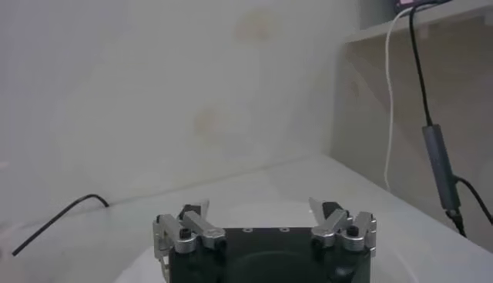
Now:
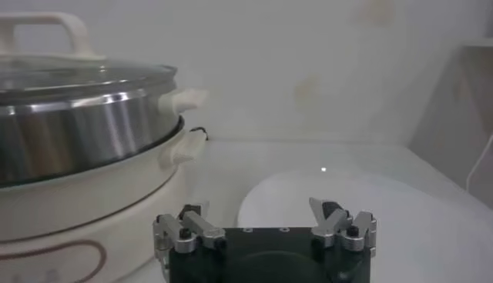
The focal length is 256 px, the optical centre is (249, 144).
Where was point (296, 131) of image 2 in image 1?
[208, 169]
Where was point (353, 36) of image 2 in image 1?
[235, 56]
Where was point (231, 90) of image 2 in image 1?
[117, 142]
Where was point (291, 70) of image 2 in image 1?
[180, 105]
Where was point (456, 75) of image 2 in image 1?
[349, 74]
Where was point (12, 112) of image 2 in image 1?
out of view
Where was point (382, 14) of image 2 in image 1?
[257, 28]
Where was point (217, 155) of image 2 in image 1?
[111, 225]
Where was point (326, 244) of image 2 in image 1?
on the gripper
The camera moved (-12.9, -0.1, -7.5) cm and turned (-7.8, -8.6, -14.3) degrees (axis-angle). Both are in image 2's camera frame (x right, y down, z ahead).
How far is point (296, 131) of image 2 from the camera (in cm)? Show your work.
Same point in image 1: (208, 169)
Lens distortion: small
Corrected for the turn = (208, 169) rotated by (7.8, 8.6, 14.3) degrees = (246, 128)
Parallax in x = 246 - 296 = -50 px
Pixels from centre = 246 - 249 = -3 px
Depth = (focal length * move right - pixels from centre * move ahead) / parallax = (256 * (-12.9) - (-3) * (-7.5)) / (-50) = (-3302.4 - 22.5) / (-50) = -3324.9 / (-50) = 66.5 cm
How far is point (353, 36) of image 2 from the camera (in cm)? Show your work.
Same point in image 1: (235, 56)
Lens distortion: small
Corrected for the turn = (235, 56) rotated by (7.8, 8.6, 14.3) degrees = (302, 18)
Parallax in x = 302 - 353 = -51 px
Pixels from centre = 302 - 249 = 53 px
Depth = (focal length * move right - pixels from centre * move ahead) / parallax = (256 * (-12.9) - 53 * (-7.5)) / (-51) = (-3302.4 - (-397.5)) / (-51) = -2904.9 / (-51) = 57.0 cm
